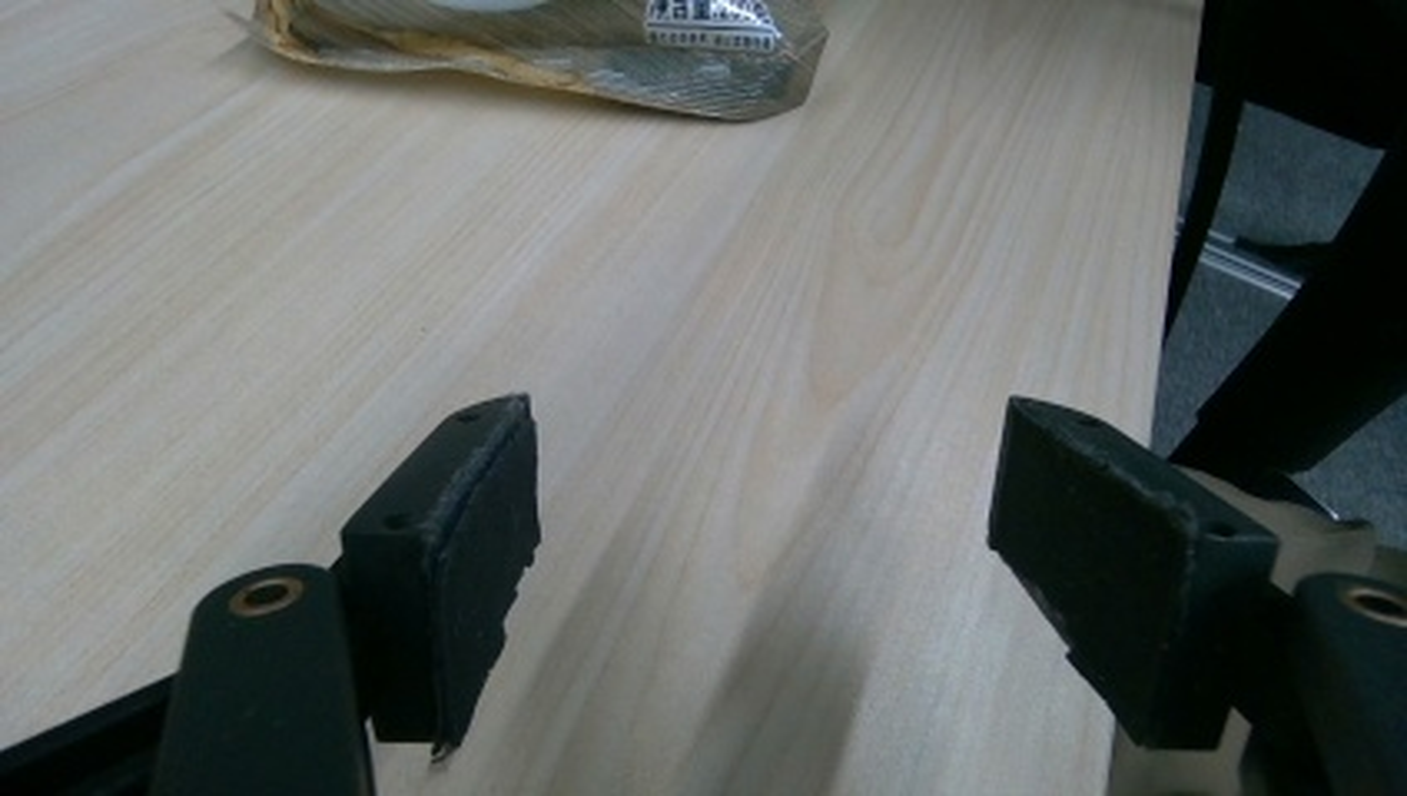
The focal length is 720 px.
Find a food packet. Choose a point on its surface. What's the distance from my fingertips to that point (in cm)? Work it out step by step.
Where the fingertips would meet: at (765, 446), depth ≈ 11.4 cm
Food packet: at (715, 58), depth ≈ 18.4 cm
Forward = object depth − fingertip depth = 18.4 − 11.4 = 7.0 cm
Right of the fingertips ≈ -0.7 cm
Down from the fingertips ≈ -9.5 cm
Straight-line distance = √(forward² + right² + down²) = √(7.0² + (-0.7)² + (-9.5)²) = 11.8 cm
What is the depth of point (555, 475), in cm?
13.5
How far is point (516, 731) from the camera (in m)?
0.112
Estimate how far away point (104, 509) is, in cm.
12.1
